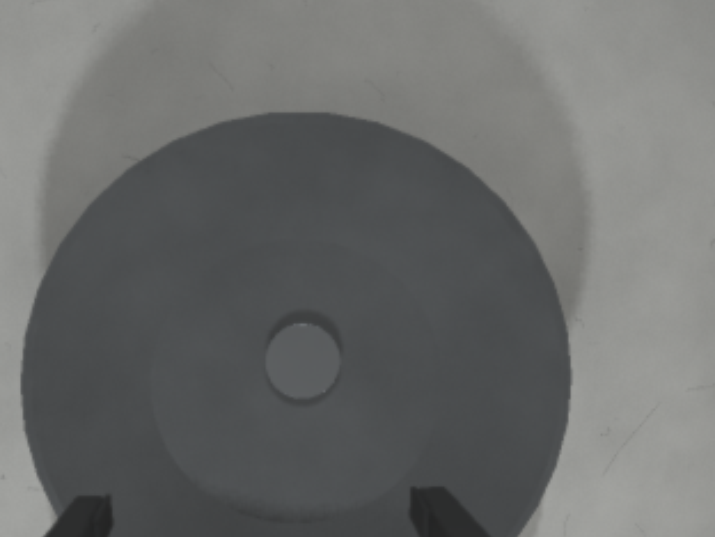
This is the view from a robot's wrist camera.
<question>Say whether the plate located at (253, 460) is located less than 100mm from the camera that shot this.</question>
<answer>nope</answer>
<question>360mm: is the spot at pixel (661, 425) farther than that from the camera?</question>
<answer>nope</answer>
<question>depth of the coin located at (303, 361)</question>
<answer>212mm</answer>
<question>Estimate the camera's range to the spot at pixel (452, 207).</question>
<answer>202mm</answer>
